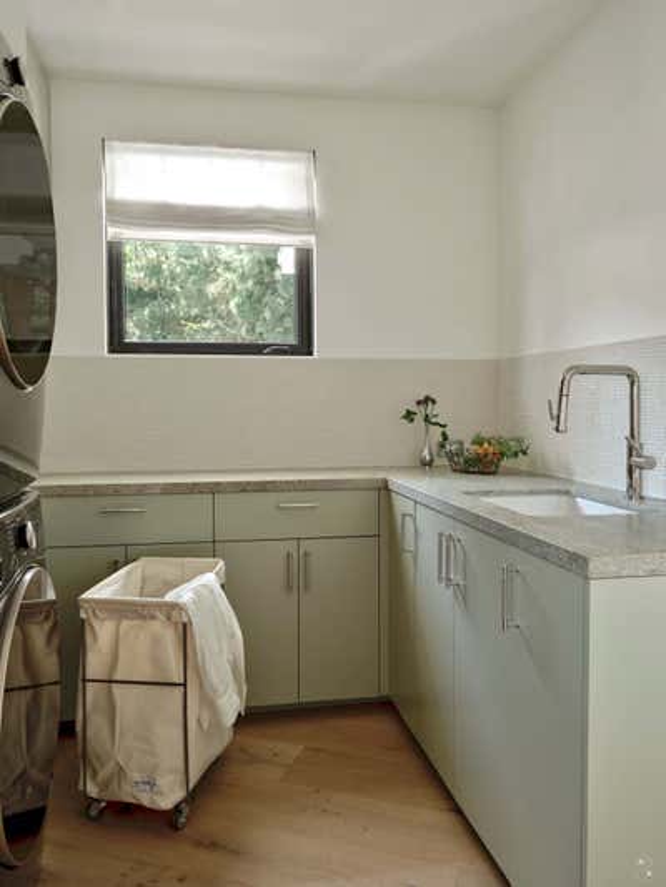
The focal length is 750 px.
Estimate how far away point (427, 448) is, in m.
3.084
